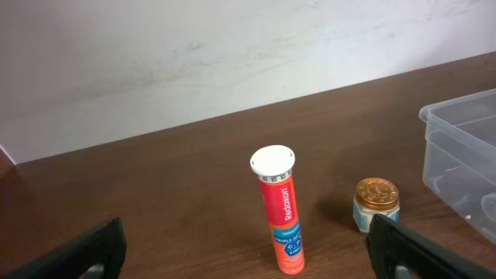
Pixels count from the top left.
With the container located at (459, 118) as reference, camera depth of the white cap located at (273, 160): closer.
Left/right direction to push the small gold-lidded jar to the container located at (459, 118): right.
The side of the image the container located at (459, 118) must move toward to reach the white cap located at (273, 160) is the left.
